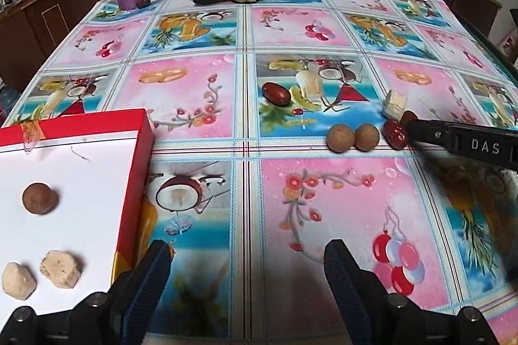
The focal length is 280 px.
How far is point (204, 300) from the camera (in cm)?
14.7
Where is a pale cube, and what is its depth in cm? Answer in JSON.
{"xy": [394, 102], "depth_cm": 21.2}
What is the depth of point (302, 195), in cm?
18.7
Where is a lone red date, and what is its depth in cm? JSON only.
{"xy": [275, 93], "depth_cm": 23.3}
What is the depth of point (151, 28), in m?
0.35
